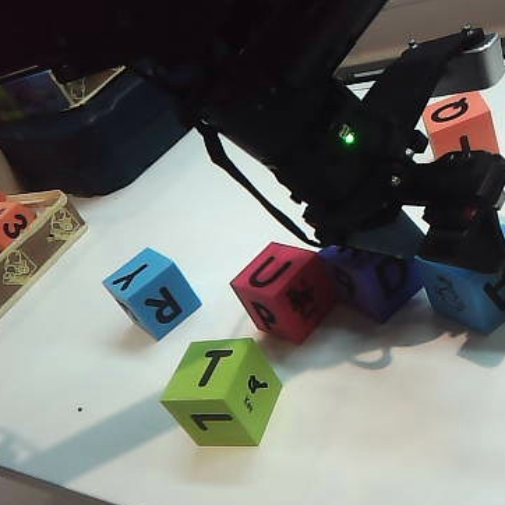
Is the blue block at pixel <149, 286> narrow enough to go between the gripper's fingers at their full opening of 40mm?
Answer:
no
Give the horizontal direction the blue block at pixel <149, 286> has to move in to be centred in the image.
Answer:
right
